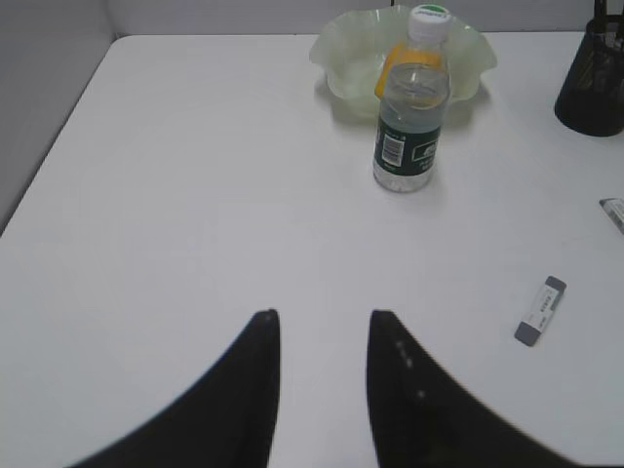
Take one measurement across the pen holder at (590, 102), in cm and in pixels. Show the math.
Actual span: about 11.6 cm
Edge pixels: (589, 22), (589, 135)
Span in pixels = 135 - 22 = 113 px
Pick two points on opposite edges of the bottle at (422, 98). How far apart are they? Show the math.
Actual span: about 5.6 cm
Edge pixels: (382, 95), (448, 101)
Span in pixels = sqrt((448 - 382)^2 + (101 - 95)^2) = 66 px
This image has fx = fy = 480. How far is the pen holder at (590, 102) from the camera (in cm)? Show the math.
Distance = focal length * actual span / span in pixels = 480 * 11.6 / 113 = 49.3 cm
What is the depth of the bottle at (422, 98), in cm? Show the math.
Distance = focal length * actual span / span in pixels = 480 * 5.6 / 66 = 40.7 cm
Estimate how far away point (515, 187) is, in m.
0.48
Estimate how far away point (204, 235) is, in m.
0.45
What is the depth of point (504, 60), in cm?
63.0
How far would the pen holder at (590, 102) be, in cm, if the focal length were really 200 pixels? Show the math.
Distance = focal length * actual span / span in pixels = 200 * 11.6 / 113 = 20.5 cm
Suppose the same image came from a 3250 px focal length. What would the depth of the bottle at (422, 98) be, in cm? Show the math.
Distance = focal length * actual span / span in pixels = 3250 * 5.6 / 66 = 275.8 cm
